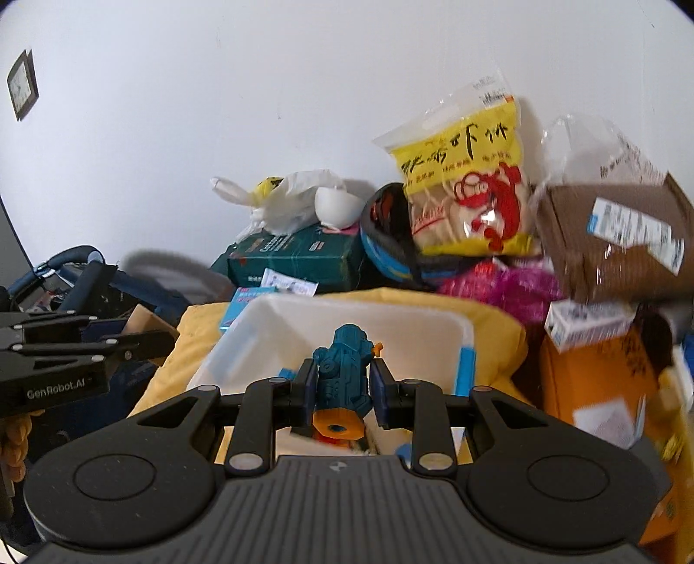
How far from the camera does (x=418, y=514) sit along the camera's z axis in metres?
0.043

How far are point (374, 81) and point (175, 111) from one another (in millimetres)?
506

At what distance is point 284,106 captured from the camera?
0.589 meters

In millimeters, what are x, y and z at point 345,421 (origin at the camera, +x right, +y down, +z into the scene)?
(1, 50, 119)

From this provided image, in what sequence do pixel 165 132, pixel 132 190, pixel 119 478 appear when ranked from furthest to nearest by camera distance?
pixel 132 190
pixel 165 132
pixel 119 478

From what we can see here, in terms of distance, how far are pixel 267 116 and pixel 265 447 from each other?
2.304 ft

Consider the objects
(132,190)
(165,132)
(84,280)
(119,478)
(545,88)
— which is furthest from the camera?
(132,190)

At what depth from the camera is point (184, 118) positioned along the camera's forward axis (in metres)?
0.654

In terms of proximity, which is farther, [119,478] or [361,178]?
[361,178]

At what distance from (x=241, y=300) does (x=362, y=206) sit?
0.283 meters

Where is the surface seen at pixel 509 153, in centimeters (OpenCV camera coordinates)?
(25.0, -20.8, 41.1)

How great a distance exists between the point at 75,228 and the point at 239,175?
101.3cm

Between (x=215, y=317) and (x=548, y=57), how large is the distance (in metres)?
0.775

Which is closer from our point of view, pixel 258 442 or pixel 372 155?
pixel 258 442

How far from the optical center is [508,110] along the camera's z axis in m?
0.410

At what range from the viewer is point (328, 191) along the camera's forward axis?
22.77 inches

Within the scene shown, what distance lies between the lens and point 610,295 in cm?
27.7

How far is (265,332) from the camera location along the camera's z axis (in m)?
0.418

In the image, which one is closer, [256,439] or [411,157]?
[256,439]

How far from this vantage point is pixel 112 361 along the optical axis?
148 mm

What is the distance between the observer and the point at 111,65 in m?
0.561

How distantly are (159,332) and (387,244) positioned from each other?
1.271ft

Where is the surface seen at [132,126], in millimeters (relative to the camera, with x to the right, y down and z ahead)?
(-607, -471, 693)
